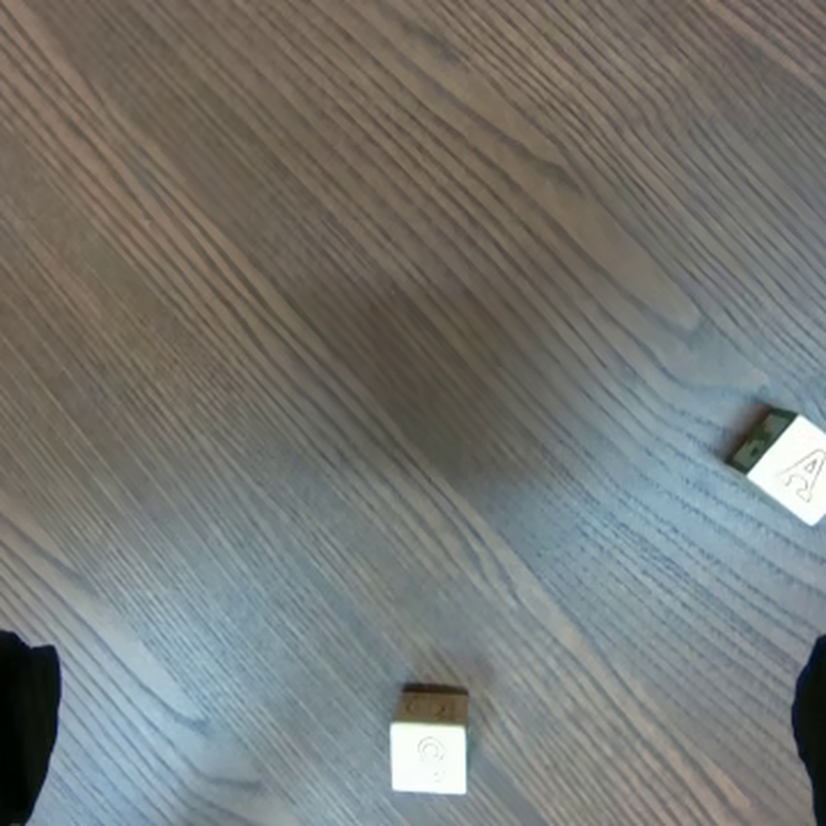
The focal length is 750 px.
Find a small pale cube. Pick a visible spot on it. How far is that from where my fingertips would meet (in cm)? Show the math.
Where the fingertips would meet: at (389, 680), depth ≈ 9.5 cm
Small pale cube: at (427, 730), depth ≈ 30.3 cm
Forward = object depth - fingertip depth = 30.3 - 9.5 = 20.8 cm
Right of the fingertips ≈ 1.4 cm
Down from the fingertips ≈ 9.4 cm
Distance = sqrt(forward^2 + right^2 + down^2) = sqrt(20.8^2 + 1.4^2 + 9.4^2) = 22.9 cm
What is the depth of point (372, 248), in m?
0.319
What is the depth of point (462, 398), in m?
0.319
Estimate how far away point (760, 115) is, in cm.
29.4
